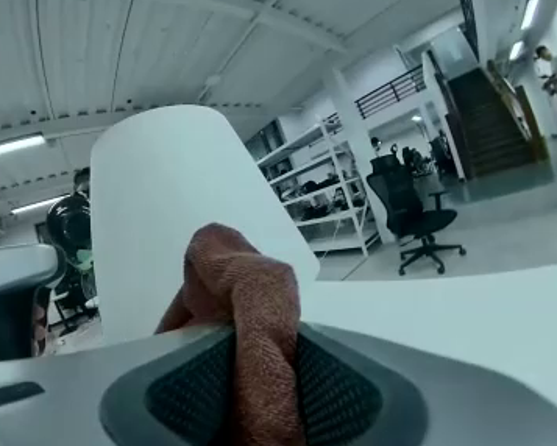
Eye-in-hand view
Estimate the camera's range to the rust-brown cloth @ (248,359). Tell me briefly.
The depth is 9 cm.

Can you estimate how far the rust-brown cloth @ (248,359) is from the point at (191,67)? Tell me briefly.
Roughly 317 cm.

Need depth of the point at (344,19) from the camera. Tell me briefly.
225 cm.

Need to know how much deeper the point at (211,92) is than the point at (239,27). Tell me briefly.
About 114 cm further away.

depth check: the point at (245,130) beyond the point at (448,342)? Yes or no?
yes

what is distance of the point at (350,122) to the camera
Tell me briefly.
It's 310 cm away.

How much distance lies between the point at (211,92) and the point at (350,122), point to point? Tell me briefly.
209 cm

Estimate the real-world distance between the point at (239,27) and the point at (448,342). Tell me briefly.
288 cm or so.

